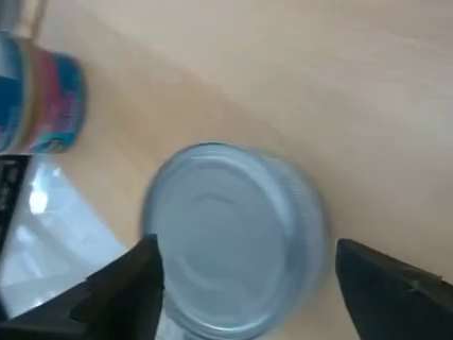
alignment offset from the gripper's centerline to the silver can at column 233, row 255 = left: 0.6 centimetres, down: 1.1 centimetres
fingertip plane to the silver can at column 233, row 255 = 1.6 centimetres
